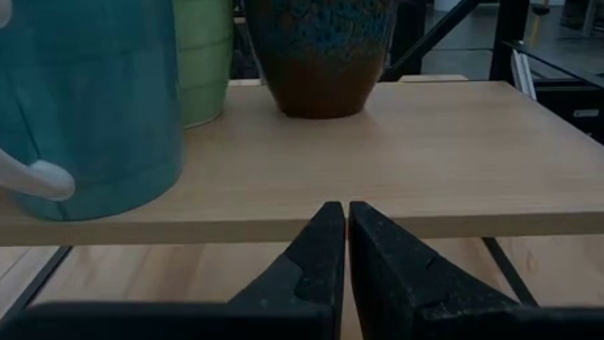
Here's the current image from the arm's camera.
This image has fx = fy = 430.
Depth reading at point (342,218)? roughly 93 mm
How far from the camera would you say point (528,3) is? roughly 639 mm
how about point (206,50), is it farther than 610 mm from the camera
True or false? false
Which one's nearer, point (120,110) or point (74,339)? point (74,339)
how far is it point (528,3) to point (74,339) roughly 761 mm
